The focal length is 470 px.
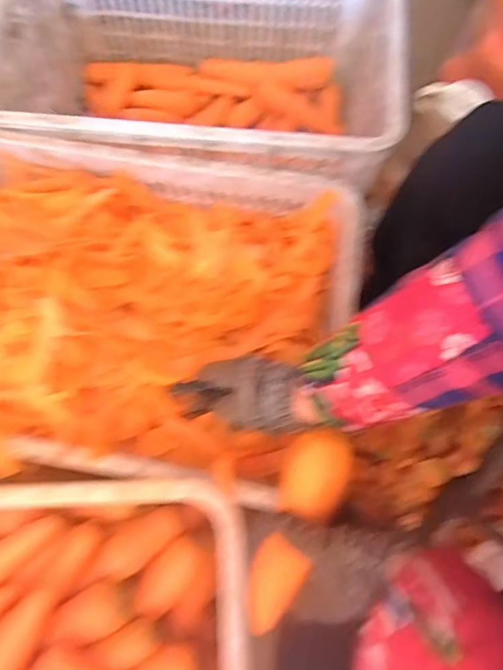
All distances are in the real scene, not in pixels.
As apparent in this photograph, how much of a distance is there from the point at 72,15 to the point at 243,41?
285 millimetres

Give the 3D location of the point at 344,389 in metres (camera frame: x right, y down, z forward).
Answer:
(0.069, 0.040, 0.363)

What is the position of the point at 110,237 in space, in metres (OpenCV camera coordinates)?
(-0.169, -0.117, 0.540)

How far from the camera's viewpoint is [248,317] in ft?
1.854

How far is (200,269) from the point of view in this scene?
1.874 ft

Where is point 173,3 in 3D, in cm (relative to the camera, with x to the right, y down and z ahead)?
(-12.2, -51.9, 68.3)

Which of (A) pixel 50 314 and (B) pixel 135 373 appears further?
(B) pixel 135 373

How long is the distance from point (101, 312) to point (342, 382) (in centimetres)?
27.1

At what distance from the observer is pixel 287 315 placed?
1.816ft

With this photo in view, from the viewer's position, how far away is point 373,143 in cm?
50.1

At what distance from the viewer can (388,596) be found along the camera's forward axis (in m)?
0.321

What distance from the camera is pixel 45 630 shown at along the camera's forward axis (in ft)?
1.661

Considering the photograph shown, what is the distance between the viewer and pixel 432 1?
93.2 cm

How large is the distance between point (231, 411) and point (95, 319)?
0.176 metres

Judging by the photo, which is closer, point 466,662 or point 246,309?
point 466,662

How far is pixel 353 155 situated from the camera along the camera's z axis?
1.681 ft

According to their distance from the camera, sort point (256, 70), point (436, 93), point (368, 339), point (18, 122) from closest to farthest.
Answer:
1. point (368, 339)
2. point (18, 122)
3. point (436, 93)
4. point (256, 70)

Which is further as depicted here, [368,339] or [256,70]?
[256,70]

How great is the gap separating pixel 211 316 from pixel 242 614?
0.994ft

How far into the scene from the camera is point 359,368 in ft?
1.159

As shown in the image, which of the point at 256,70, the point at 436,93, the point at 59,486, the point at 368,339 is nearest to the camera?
the point at 368,339

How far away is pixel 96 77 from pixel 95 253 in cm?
48.4

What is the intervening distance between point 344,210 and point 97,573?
18.50 inches
